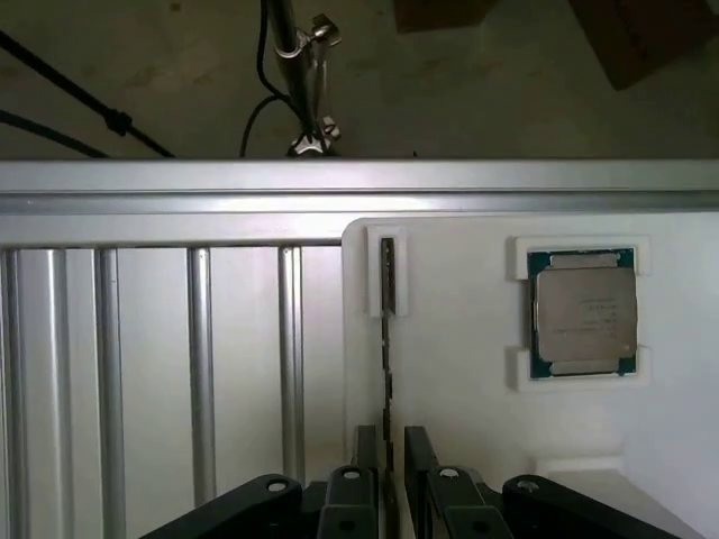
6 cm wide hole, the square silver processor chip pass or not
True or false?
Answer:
true
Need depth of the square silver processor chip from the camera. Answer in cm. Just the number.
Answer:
17.9
